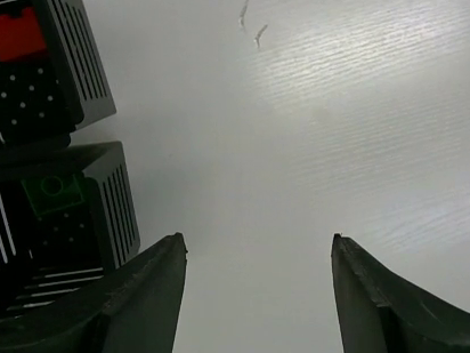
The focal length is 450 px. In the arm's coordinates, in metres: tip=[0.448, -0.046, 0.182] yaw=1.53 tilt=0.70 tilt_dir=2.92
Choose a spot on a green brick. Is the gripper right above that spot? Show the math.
Green brick: at (49, 191)
Going straight down, the gripper lands at: (230, 172)
Error right in the picture ~ -0.114 m
Error up in the picture ~ -0.006 m
Picture right, in the arm's axes = (cos(yaw), sin(yaw)) = (cos(1.53), sin(1.53)) = (0.041, 0.999)
Picture up, in the arm's axes = (-sin(yaw), cos(yaw)) = (-0.999, 0.041)
Move = error right * picture right + error up * picture up = -0.114 * (0.041, 0.999) + (-0.006) * (-0.999, 0.041) = (0.001, -0.114) m
New position = tip + move = (0.448, -0.046) + (0.001, -0.114) = (0.449, -0.160) m
Distance to move = sqrt(0.001**2 + (-0.114)**2) = 0.114 m
Lined up (within 0.02 m)? 0.114 >= 0.02, so no
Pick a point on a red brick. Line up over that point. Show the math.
Red brick: at (18, 33)
Going straight down, the gripper lands at: (230, 172)
Error right in the picture ~ -0.115 m
Error up in the picture ~ 0.085 m
Picture right, in the arm's axes = (cos(yaw), sin(yaw)) = (cos(1.53), sin(1.53)) = (0.041, 0.999)
Picture up, in the arm's axes = (-sin(yaw), cos(yaw)) = (-0.999, 0.041)
Move = error right * picture right + error up * picture up = -0.115 * (0.041, 0.999) + 0.085 * (-0.999, 0.041) = (-0.090, -0.111) m
New position = tip + move = (0.448, -0.046) + (-0.090, -0.111) = (0.358, -0.157) m
Distance to move = sqrt((-0.090)**2 + (-0.111)**2) = 0.143 m
Lined up before the move (within 0.02 m)? 0.143 >= 0.02, so no
